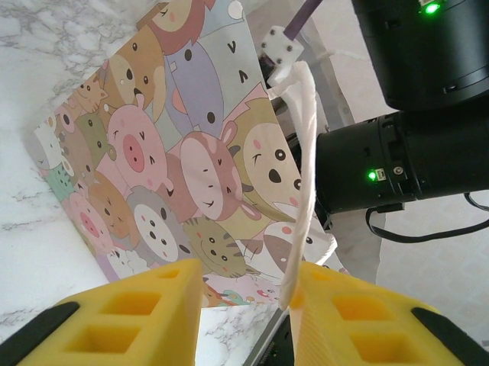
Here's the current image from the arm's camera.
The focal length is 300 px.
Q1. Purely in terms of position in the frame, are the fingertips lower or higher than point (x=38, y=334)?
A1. higher

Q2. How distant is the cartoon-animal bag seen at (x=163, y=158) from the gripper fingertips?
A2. 113 millimeters

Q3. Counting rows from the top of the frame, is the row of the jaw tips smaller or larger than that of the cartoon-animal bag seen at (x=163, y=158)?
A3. larger

